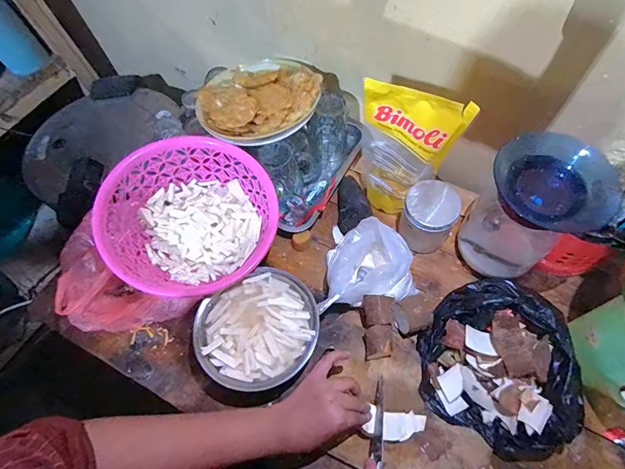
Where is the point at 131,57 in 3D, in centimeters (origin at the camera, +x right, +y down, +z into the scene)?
(-59.2, -58.3, 125.6)

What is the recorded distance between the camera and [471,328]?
1.743ft

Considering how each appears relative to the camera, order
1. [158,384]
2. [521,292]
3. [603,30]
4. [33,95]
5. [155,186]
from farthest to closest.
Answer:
1. [33,95]
2. [155,186]
3. [158,384]
4. [521,292]
5. [603,30]

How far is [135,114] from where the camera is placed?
1.04 m

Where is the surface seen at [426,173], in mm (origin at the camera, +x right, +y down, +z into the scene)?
(187, -99, 596)

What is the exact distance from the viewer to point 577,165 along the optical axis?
1.462ft

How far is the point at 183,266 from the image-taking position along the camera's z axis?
618 millimetres

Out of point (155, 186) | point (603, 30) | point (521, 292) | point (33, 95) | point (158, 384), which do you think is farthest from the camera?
point (33, 95)

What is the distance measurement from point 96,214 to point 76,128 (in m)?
0.53

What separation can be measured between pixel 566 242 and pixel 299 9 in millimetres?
589

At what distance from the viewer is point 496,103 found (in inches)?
22.20

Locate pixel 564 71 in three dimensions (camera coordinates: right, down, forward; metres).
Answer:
(0.341, -0.220, 0.479)

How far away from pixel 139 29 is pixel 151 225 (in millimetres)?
854

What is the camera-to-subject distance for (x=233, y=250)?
2.046 ft

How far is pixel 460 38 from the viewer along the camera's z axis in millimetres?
526

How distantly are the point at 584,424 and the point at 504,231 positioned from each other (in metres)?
0.30

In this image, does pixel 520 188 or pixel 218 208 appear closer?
pixel 520 188

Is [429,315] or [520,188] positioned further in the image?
[429,315]

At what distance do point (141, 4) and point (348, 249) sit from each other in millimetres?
1013

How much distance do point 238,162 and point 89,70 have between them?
83.2 cm

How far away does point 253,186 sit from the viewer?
2.127ft

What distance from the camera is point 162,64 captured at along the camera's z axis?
1254 mm

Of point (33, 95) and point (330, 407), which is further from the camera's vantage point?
point (33, 95)
